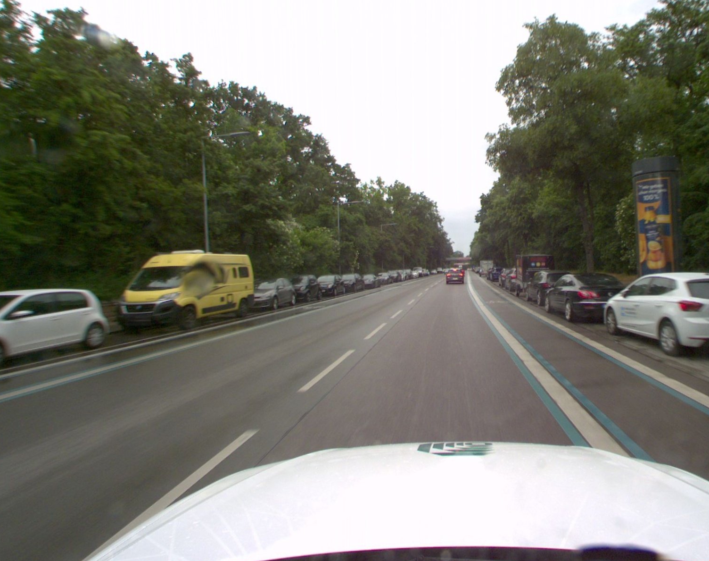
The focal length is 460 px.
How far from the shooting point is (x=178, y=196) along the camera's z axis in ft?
71.1

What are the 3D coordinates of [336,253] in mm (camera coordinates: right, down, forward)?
(-1247, -2552, 44165)

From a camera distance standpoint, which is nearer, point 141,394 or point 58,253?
point 141,394

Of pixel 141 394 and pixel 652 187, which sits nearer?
pixel 141 394

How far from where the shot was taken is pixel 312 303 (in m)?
25.1

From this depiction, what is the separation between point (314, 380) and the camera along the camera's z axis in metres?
6.71

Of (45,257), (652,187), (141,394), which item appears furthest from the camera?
(45,257)

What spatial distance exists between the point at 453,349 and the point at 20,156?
18.6 m

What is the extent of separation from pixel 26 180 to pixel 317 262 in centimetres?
2319

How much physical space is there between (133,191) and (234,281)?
649 centimetres

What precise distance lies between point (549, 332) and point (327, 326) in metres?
6.31

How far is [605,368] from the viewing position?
632 cm

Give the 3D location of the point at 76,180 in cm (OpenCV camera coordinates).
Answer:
(-911, -340, 1780)

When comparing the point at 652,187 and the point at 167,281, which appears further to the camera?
the point at 167,281

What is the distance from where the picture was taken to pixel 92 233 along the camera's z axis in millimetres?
20397

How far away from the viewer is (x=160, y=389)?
22.9 ft

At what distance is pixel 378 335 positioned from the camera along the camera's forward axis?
11.0 m

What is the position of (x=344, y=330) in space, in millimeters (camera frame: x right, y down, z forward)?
(-132, 1277, 12206)

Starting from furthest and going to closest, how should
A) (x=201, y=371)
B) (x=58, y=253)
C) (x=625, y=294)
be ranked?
(x=58, y=253) > (x=625, y=294) > (x=201, y=371)

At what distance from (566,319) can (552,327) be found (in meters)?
2.16

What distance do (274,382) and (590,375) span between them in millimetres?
4510

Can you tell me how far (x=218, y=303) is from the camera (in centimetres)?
1756

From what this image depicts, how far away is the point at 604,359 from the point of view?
22.9 feet
